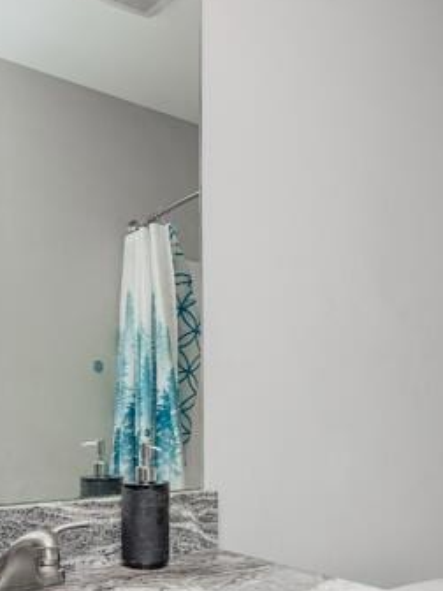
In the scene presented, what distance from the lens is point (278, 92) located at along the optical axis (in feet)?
5.17

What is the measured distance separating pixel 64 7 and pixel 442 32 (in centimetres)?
112

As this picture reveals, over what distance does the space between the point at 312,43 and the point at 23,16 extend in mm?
646

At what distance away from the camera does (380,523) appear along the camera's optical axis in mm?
1757

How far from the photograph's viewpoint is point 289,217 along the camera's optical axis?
158cm

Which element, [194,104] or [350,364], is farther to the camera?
[350,364]

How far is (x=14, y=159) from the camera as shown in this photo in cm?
121

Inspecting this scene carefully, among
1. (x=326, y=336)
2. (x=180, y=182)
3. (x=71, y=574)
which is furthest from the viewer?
(x=326, y=336)

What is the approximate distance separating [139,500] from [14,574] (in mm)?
210

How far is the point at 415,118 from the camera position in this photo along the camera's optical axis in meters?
1.95

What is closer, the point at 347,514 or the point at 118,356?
the point at 118,356

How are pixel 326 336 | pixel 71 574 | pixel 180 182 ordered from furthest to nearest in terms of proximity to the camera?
pixel 326 336 → pixel 180 182 → pixel 71 574

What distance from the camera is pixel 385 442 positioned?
179cm

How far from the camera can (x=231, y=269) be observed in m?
1.47

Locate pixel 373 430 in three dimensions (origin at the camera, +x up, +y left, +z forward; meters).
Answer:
(-0.28, -0.32, 1.76)

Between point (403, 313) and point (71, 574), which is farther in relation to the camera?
point (403, 313)

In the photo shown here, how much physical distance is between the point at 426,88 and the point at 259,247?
2.45ft

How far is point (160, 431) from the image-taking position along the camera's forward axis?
135cm

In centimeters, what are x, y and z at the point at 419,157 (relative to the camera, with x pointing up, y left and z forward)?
(32, -46, 195)

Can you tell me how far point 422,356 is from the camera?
192 cm

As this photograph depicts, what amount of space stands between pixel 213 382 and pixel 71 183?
41 cm

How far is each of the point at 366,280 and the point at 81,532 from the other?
2.78 feet

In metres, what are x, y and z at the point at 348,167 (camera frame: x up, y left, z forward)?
(0.26, -0.26, 1.74)
